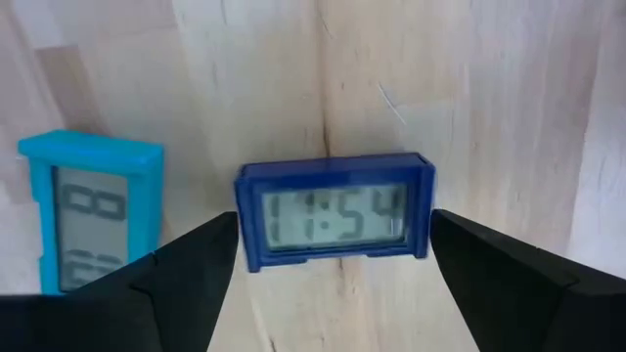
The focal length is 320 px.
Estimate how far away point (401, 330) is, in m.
0.14
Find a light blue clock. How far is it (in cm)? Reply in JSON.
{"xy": [86, 207], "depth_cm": 10.1}
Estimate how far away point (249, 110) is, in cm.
10.8
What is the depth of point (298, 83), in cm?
10.5
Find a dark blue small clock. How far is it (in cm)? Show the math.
Pixel: (333, 225)
Opposite edges: (240, 219), (431, 202)
Size in pixels = √((431 − 240)² + (219 − 202)²) = 192 px
Actual size ≈ 6.2 cm
Depth = focal length × actual size / size in pixels = 320 × 6.2 / 192 = 10.3 cm
